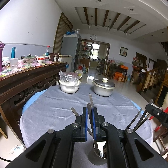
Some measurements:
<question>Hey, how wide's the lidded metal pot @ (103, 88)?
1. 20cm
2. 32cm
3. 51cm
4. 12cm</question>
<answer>1. 20cm</answer>
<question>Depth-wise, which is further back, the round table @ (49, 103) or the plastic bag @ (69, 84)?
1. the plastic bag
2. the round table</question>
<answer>1. the plastic bag</answer>
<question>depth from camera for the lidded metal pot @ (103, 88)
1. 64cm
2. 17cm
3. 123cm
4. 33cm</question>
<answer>1. 64cm</answer>
